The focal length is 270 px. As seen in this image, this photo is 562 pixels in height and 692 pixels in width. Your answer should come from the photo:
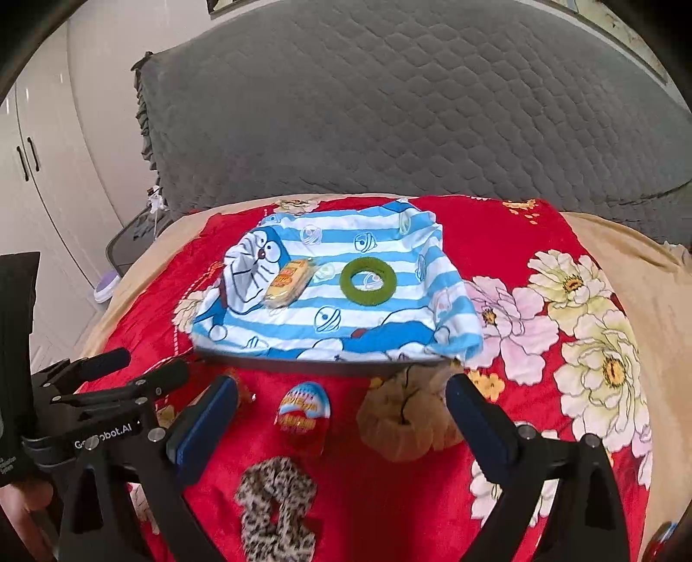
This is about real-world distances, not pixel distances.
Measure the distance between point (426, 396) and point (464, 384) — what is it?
0.352ft

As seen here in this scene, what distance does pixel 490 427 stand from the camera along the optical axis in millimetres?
71

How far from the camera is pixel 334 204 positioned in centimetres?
53.1

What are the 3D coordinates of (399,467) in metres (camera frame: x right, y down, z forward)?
(0.048, 0.144, 0.196)

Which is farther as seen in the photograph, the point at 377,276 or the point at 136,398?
the point at 377,276

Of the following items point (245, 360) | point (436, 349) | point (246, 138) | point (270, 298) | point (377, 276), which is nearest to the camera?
point (436, 349)

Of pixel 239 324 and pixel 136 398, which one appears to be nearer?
pixel 136 398

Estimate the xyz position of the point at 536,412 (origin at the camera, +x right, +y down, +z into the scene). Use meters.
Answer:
(0.187, 0.109, 0.193)

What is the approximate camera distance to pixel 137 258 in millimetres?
775

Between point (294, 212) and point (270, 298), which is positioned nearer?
point (270, 298)

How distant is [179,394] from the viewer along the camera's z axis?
279 millimetres

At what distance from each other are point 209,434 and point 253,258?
35.2 cm

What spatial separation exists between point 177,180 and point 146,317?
0.517 metres

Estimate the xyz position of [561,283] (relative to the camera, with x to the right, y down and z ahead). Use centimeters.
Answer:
(30.4, -2.5, 28.1)

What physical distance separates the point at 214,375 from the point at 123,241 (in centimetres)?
94.6

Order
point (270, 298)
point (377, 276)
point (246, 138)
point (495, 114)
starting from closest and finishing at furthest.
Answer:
point (270, 298) < point (377, 276) < point (495, 114) < point (246, 138)

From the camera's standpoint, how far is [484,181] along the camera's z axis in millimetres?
513

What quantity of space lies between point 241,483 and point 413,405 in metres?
0.155

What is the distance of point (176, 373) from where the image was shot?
14.9 cm

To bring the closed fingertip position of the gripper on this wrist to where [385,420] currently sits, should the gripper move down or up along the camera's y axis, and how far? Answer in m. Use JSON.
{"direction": "down", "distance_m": 0.063}

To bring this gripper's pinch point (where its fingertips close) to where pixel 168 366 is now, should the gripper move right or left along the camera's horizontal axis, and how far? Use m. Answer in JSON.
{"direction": "left", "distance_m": 0.119}

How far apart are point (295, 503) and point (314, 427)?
73mm

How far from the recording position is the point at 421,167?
532 millimetres

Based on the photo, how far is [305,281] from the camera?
0.368m

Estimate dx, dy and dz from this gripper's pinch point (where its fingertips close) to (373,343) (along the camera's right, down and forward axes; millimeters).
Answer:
(30, 9, 159)

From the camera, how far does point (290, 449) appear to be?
0.222m

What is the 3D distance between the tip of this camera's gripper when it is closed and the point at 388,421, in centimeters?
10.4
